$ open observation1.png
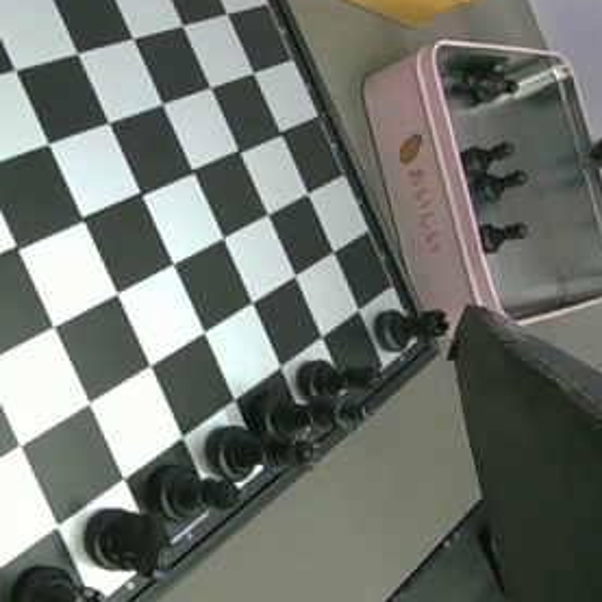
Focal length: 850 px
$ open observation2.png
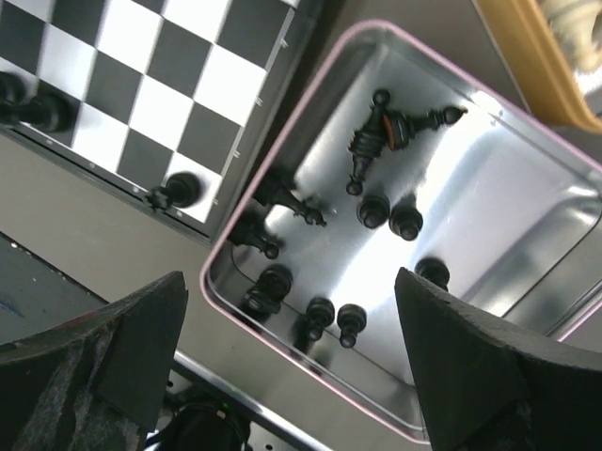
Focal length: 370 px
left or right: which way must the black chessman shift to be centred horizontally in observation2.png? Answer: Right.
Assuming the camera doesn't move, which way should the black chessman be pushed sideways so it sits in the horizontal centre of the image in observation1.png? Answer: Right.
